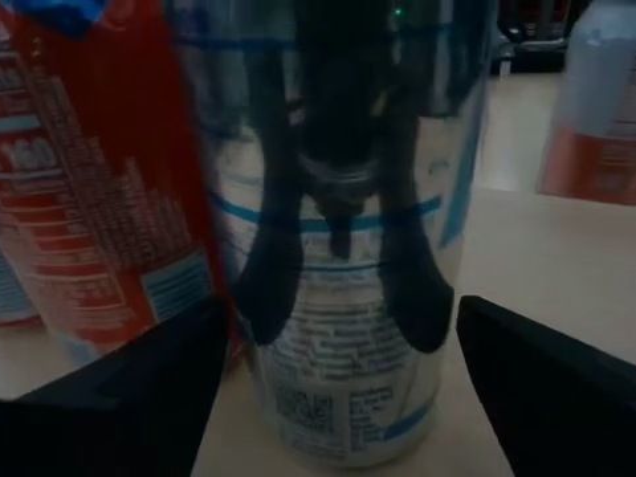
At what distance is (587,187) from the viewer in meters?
0.25

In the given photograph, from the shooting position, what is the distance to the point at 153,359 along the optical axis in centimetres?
6.9

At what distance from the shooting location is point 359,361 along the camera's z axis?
0.09 m

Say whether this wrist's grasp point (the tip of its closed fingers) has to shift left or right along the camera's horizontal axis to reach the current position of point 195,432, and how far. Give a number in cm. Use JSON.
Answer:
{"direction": "left", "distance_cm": 3.2}

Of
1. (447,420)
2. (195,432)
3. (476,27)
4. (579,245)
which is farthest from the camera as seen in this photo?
(579,245)

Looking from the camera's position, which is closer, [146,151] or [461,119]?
[461,119]

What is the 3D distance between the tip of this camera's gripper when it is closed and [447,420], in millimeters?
46

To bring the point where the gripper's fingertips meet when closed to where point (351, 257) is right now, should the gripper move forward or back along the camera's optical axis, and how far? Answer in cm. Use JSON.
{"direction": "back", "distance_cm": 3.6}

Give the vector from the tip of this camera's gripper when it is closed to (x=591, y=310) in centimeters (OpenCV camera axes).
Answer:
(9.1, 0.6, 4.6)

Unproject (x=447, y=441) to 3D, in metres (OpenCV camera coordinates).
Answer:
(0.036, 0.056, 0.119)

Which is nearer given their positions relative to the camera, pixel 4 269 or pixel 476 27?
pixel 476 27

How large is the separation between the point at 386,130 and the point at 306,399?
6.2 centimetres

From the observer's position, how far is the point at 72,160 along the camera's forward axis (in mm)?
85

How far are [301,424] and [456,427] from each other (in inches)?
1.94

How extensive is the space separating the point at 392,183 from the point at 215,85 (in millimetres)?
31

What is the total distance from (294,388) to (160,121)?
0.07 m

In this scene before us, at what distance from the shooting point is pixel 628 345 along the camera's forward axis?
0.14 meters

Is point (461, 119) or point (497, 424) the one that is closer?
point (461, 119)

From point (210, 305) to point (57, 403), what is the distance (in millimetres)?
43

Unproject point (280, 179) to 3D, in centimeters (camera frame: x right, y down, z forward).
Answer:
(-0.6, -0.9, 6.8)

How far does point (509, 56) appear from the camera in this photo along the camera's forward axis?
0.54 meters

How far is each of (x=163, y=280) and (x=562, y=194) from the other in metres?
0.25

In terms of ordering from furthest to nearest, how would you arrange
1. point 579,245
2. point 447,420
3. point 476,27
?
1. point 579,245
2. point 447,420
3. point 476,27

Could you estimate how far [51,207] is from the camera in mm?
89

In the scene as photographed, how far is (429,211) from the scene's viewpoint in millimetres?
73

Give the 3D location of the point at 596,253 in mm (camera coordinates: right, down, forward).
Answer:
(117, 6, 181)

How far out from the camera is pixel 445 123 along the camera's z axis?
0.07 metres
